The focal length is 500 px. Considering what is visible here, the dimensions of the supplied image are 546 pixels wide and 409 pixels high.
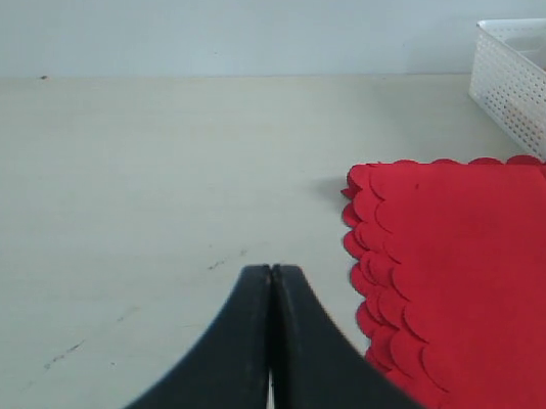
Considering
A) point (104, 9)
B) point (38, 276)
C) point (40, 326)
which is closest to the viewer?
point (40, 326)

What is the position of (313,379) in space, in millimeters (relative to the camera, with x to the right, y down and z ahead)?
(6, 25, 73)

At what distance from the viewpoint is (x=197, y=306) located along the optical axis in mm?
366

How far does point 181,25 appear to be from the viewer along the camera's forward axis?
0.624 metres

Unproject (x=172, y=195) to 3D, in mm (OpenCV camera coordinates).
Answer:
(-93, -8, 466)

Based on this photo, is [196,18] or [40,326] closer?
[40,326]

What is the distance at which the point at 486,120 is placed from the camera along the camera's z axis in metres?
0.587

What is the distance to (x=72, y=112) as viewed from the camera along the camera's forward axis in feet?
1.920

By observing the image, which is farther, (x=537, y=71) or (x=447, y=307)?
(x=537, y=71)

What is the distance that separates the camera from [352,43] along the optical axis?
657mm

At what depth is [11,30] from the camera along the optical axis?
614mm

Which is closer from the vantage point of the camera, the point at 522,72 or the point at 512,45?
the point at 522,72

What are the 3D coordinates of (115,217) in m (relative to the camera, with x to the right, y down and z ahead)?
(-0.138, 0.011, 0.442)

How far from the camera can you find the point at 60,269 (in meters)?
0.392

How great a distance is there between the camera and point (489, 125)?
0.579 m

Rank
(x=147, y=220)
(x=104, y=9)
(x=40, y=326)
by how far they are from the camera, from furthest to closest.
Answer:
1. (x=104, y=9)
2. (x=147, y=220)
3. (x=40, y=326)

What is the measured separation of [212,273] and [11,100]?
390 mm

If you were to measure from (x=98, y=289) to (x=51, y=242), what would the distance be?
72mm

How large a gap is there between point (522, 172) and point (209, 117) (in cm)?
33.4

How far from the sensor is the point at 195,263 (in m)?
0.399

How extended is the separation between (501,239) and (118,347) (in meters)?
0.299

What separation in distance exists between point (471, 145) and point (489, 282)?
214 millimetres

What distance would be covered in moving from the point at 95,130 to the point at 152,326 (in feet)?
0.937
